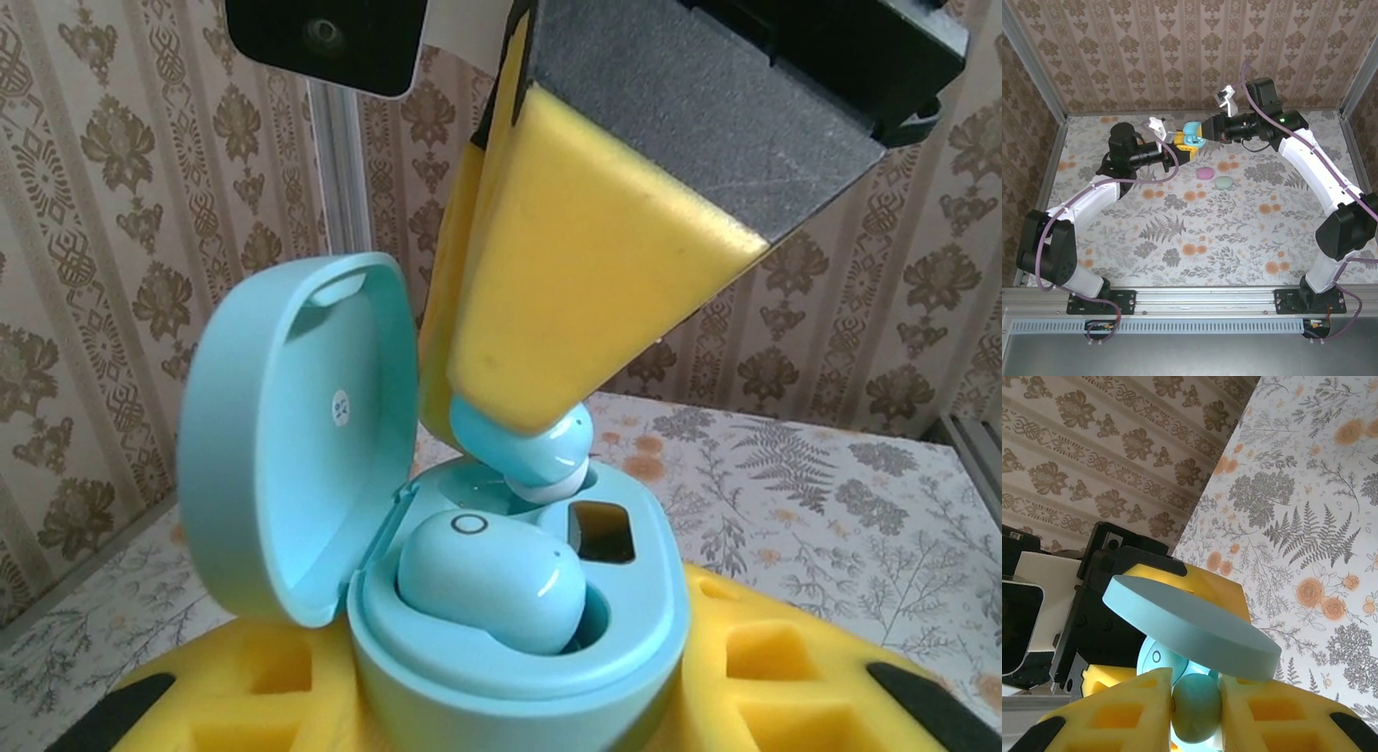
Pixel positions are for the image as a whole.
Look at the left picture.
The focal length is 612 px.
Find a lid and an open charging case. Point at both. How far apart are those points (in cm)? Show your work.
Lid: at (298, 438), depth: about 8.1 cm
Open charging case: at (517, 684), depth: about 6.2 cm
Difference across the image: about 3.7 cm
Depth difference = 8.1 - 6.2 = 1.9 cm
Straight-line distance = sqrt(difference across the image^2 + depth difference^2) = sqrt(3.7^2 + 1.9^2) = 4.2 cm
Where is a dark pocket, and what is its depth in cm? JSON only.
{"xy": [603, 533], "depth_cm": 8.7}
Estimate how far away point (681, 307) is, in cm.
7.4
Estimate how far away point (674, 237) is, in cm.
7.2
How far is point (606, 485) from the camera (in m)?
0.10
